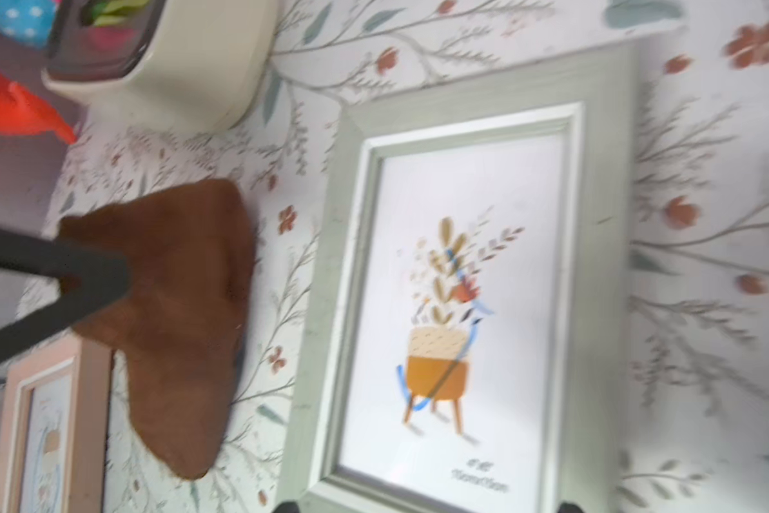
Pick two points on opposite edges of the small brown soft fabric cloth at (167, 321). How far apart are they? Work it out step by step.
Real size ≈ 15.9 cm
Endpoints: (150, 194), (190, 479)
Size in the image = √((190 - 150)² + (479 - 194)²) = 288 px
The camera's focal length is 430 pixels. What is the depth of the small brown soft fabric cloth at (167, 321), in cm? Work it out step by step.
Depth = focal length × real size / size in the image = 430 × 15.9 / 288 = 23.7 cm
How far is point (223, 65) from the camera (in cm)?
28.1
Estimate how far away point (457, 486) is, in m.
0.18
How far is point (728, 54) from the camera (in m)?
0.16
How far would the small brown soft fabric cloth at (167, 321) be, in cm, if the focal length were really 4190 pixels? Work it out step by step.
Depth = focal length × real size / size in the image = 4190 × 15.9 / 288 = 231.3 cm
